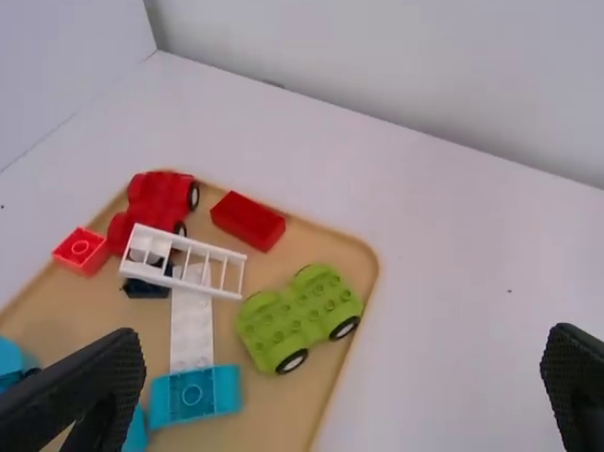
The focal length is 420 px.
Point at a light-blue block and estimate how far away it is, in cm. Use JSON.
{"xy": [217, 392], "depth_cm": 29.1}
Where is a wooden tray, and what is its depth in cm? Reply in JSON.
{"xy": [302, 396], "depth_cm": 31.5}
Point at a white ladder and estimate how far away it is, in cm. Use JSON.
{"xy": [228, 276], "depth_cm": 36.8}
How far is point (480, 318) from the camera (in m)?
0.371
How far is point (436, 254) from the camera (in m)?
0.411
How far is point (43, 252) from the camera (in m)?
0.378
